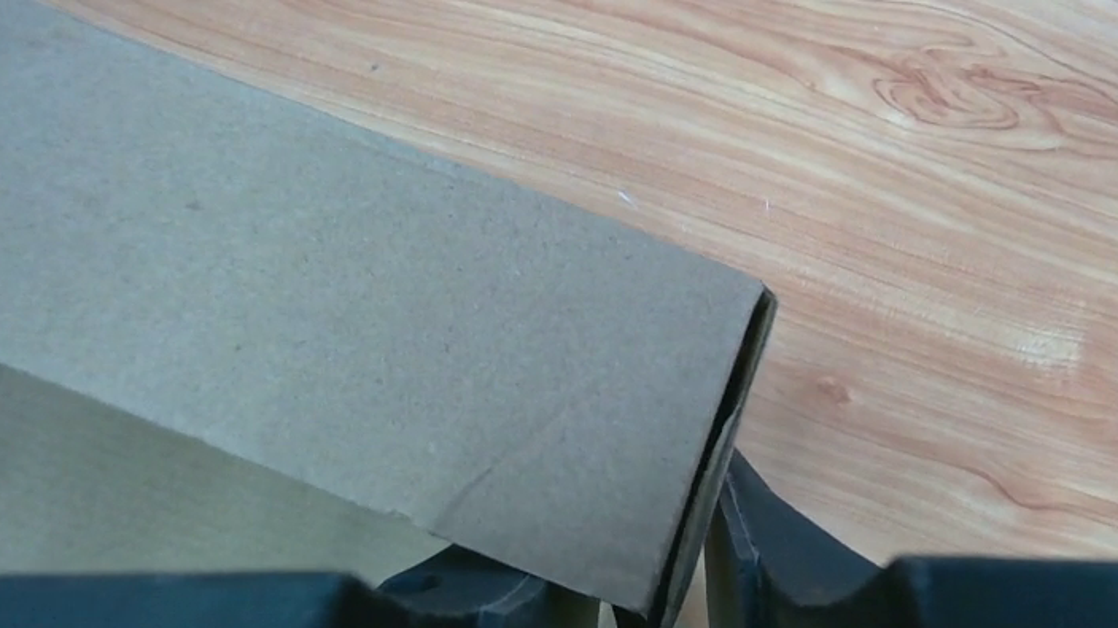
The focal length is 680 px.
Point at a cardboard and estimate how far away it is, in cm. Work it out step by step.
Location: (320, 298)
Edge pixels: (266, 466), (398, 143)
Span in pixels = sqrt((398 - 266)**2 + (466 - 143)**2) = 349 px
Real span ~ 4.8 cm
Distance from the camera = focal length * real span / span in pixels = 680 * 4.8 / 349 = 9.4 cm
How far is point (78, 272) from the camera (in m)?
0.09
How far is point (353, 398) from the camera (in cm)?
8.7
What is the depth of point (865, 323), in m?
0.19
